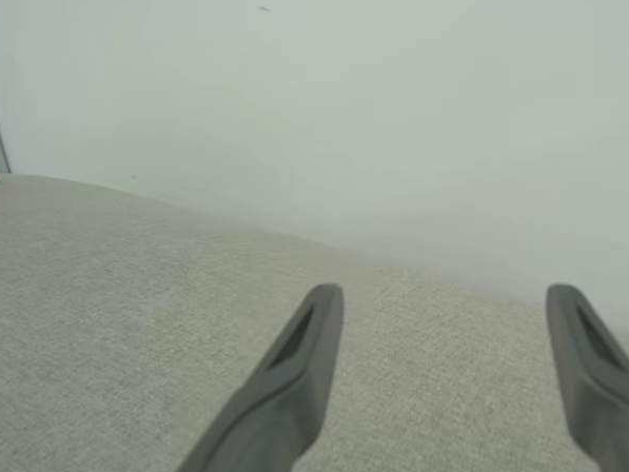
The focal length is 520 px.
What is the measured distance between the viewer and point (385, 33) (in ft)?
1.662

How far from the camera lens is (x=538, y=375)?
0.222 metres

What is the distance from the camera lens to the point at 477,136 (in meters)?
0.477

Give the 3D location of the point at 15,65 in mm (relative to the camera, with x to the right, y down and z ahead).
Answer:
(-455, -263, 930)

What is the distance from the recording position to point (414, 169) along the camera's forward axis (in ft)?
1.741

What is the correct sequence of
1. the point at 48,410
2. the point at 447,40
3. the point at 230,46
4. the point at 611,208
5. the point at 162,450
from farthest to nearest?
the point at 230,46 → the point at 447,40 → the point at 611,208 → the point at 48,410 → the point at 162,450

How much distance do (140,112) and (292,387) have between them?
0.753 metres

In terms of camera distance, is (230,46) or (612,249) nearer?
(612,249)

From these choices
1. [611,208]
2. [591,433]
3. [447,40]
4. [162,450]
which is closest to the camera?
[591,433]

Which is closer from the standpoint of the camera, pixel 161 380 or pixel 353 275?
pixel 161 380

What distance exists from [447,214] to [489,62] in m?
0.153

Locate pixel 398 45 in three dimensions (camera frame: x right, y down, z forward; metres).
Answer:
(0.081, -0.183, 0.502)

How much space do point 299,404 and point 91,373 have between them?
0.186m

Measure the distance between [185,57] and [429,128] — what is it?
0.337 meters

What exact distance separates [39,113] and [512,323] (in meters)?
0.881

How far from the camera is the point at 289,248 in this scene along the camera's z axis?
1.280 ft

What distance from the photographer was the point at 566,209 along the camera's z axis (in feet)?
1.448

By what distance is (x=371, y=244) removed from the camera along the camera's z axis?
1.951 ft

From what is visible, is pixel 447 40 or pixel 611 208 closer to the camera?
pixel 611 208

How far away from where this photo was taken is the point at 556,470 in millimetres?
167

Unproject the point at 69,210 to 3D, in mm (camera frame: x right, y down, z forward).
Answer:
(-196, -20, 477)

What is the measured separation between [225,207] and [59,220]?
0.971ft

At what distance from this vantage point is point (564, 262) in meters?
0.456
